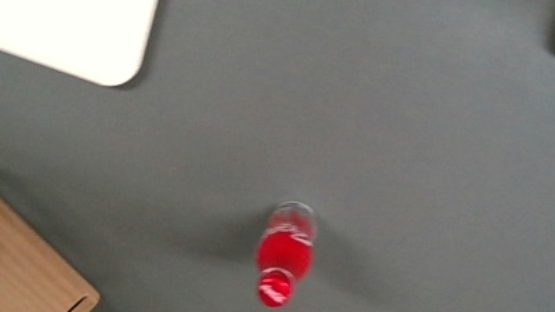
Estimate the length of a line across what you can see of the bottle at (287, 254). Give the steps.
Real span ~ 5.2 cm
Endpoints: (257, 251), (312, 258)
Apparent span = sqrt((312 - 257)**2 + (258 - 251)**2) = 55 px
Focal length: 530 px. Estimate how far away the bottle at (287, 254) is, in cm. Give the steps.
Depth = focal length * real span / apparent span = 530 * 5.2 / 55 = 50.1 cm
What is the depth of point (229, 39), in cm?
56.7
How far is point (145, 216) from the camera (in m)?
0.62
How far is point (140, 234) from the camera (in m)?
0.63
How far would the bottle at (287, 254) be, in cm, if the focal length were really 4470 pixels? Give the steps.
Depth = focal length * real span / apparent span = 4470 * 5.2 / 55 = 422.6 cm
